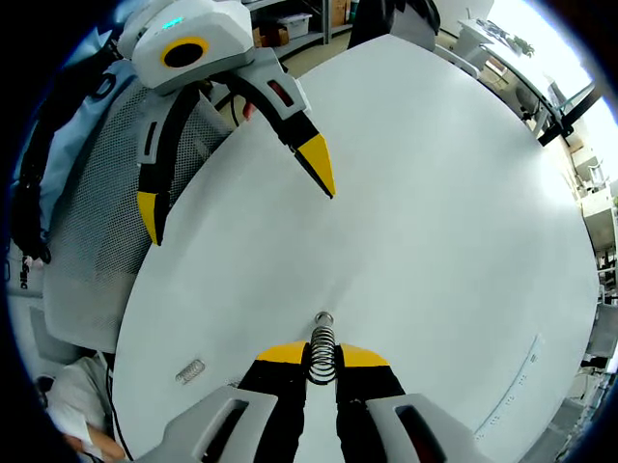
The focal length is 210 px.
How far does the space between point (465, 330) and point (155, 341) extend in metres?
0.389

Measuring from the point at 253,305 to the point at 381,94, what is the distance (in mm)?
324

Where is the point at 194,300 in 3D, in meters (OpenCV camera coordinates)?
(-0.138, 0.061, 0.193)

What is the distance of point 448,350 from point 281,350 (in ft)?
0.656

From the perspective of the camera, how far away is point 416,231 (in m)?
0.197

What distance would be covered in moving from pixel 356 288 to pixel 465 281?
13.1 centimetres

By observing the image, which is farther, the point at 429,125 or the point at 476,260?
the point at 429,125

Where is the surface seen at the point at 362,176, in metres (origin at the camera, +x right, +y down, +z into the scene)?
(0.047, -0.075, 0.207)

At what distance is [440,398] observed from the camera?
6.52 inches

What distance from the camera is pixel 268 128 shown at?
8.67 inches

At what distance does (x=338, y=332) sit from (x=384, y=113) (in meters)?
0.271

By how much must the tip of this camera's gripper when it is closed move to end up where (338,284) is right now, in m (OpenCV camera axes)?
(0.015, -0.026, 0.066)

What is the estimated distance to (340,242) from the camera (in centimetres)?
19.7

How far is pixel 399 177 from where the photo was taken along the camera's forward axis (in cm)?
20.6

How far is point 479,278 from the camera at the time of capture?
7.33 inches

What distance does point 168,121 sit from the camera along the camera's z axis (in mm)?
95

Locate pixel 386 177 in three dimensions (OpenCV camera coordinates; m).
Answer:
(0.074, -0.074, 0.206)

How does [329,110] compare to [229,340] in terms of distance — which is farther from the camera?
[329,110]

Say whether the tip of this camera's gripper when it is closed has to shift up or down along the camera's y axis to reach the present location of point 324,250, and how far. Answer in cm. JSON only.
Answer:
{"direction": "up", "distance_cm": 5.8}

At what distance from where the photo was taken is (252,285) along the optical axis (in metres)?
0.194

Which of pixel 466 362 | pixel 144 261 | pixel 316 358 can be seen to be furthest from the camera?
pixel 144 261

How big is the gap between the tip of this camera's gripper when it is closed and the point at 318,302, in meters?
0.065

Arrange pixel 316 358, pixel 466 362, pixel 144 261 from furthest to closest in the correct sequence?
1. pixel 144 261
2. pixel 466 362
3. pixel 316 358

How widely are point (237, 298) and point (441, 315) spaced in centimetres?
21.7

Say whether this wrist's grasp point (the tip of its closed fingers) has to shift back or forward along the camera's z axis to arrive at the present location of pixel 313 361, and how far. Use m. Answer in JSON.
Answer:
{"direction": "back", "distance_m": 0.031}

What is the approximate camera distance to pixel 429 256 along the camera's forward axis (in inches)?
7.58

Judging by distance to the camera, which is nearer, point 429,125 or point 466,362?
point 466,362
